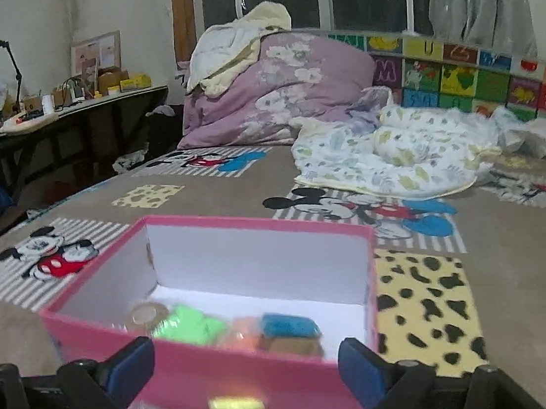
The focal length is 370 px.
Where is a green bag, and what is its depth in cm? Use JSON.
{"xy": [189, 328], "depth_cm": 35.0}
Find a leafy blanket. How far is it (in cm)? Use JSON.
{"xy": [394, 157], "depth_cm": 82.4}
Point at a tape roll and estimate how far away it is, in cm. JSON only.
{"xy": [146, 314], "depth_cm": 39.9}
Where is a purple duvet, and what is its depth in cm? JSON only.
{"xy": [285, 88], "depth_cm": 114.0}
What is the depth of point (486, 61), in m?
1.185
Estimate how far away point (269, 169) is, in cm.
95.1
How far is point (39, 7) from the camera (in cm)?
148.3
